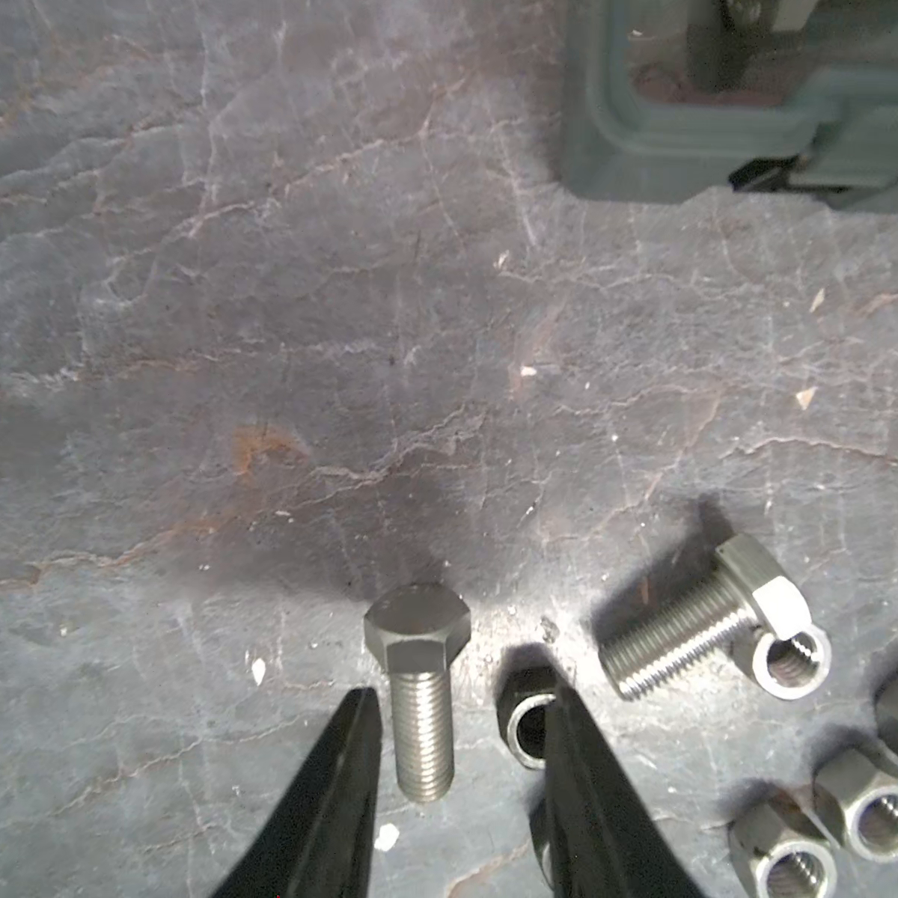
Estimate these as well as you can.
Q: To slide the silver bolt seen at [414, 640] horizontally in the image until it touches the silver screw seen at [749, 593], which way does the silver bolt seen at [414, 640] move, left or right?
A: right
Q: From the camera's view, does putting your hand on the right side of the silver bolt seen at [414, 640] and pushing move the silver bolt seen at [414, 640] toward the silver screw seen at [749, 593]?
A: no
